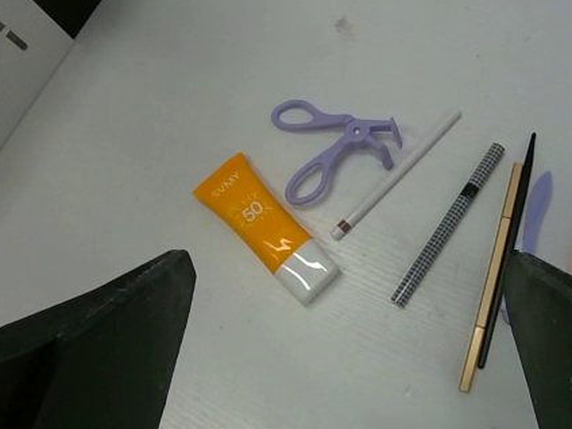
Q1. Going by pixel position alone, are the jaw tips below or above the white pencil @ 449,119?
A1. below

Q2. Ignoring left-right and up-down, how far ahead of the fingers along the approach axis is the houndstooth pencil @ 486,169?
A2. 16.4 cm

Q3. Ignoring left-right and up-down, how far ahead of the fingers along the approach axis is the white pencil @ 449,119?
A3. 20.3 cm

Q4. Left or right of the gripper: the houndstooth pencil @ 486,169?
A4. right

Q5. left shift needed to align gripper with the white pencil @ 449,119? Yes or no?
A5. no

